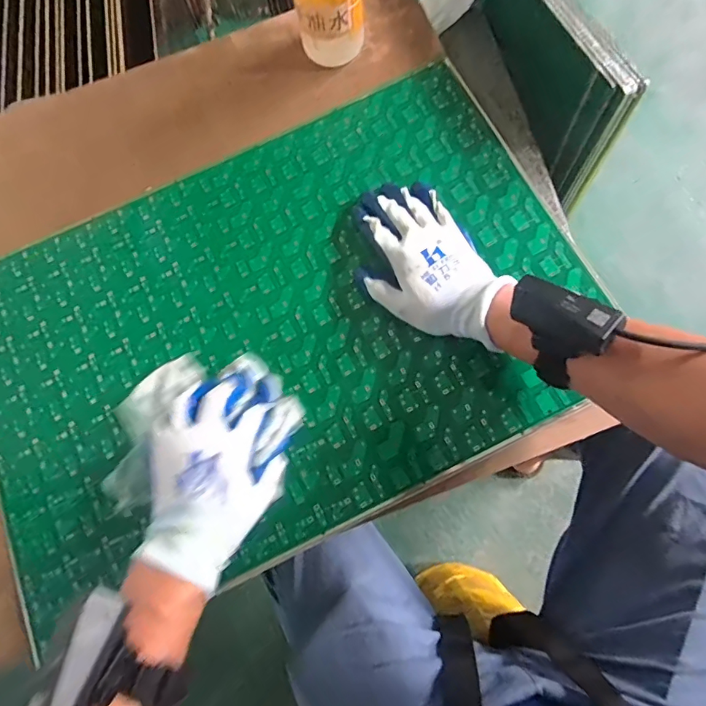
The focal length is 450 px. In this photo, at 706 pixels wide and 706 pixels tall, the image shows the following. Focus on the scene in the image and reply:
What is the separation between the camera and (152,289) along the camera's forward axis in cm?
46.1

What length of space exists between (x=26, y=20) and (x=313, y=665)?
102.7 centimetres

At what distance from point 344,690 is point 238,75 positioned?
66.4 cm

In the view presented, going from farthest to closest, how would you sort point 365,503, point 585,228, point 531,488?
point 585,228 > point 531,488 > point 365,503

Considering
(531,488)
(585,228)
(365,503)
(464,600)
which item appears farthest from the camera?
(585,228)

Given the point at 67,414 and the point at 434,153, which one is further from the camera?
the point at 434,153

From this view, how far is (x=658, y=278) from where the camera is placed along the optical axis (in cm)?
100.1

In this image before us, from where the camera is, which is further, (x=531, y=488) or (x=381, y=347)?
(x=531, y=488)

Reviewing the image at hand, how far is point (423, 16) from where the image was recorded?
514 mm

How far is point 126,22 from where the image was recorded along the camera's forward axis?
69.9cm

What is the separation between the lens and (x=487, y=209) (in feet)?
1.538

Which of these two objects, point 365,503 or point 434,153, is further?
point 434,153

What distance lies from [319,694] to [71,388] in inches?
14.74

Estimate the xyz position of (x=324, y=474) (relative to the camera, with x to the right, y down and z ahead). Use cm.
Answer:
(-2.6, 11.0, 42.1)

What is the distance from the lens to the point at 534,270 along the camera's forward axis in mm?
456

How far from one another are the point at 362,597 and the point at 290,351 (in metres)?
0.268

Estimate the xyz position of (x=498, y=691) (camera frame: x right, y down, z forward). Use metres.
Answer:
(0.125, 0.291, 0.417)

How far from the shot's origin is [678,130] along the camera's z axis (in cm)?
111.2

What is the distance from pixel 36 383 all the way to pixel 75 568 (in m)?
0.179

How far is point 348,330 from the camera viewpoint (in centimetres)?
44.6

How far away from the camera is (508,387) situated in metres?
0.430

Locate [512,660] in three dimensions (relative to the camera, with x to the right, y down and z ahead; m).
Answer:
(0.153, 0.294, 0.462)

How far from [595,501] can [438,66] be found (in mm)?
504
